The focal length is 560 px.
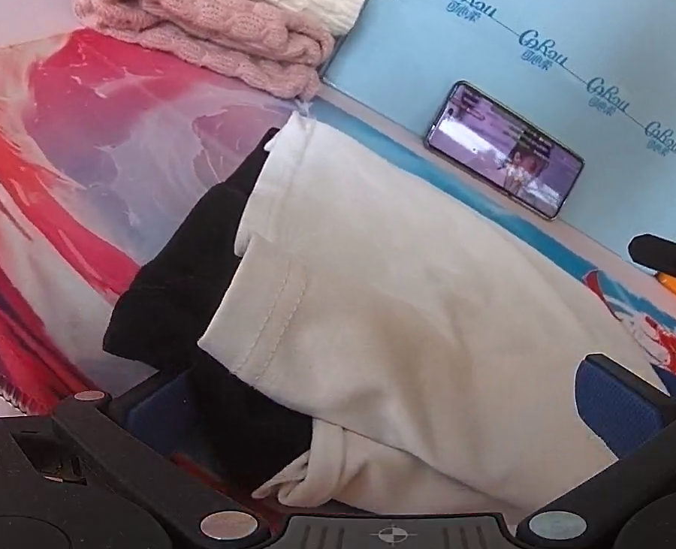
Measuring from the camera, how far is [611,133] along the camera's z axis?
1.715 ft

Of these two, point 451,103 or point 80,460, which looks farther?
point 451,103

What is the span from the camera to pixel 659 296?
56.7 cm

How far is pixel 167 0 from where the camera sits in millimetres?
321

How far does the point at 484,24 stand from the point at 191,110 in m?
0.310

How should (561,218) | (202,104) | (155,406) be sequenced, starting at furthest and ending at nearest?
(561,218), (202,104), (155,406)

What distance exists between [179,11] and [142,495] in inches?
13.19

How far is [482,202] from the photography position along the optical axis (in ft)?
1.546

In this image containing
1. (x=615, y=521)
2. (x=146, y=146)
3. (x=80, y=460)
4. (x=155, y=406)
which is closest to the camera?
(x=615, y=521)

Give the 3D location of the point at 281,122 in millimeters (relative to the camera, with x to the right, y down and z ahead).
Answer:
(-39, -102, 370)

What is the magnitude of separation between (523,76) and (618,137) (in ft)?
0.423

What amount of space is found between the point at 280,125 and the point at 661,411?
315 millimetres

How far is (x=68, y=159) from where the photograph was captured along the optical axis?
8.36 inches

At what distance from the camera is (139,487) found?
0.073 metres

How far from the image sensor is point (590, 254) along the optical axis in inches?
20.79

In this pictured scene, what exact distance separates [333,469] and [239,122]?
24.7 cm

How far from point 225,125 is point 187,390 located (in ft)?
0.728

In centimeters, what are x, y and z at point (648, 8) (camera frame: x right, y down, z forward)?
(30.6, -26.2, 45.0)

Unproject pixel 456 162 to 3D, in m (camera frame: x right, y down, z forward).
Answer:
(0.113, -0.107, 0.522)

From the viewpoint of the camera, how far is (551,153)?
1.725 ft

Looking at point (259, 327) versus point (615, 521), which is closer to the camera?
point (615, 521)

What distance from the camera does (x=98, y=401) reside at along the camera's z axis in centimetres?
10.1

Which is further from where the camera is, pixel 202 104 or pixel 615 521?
pixel 202 104
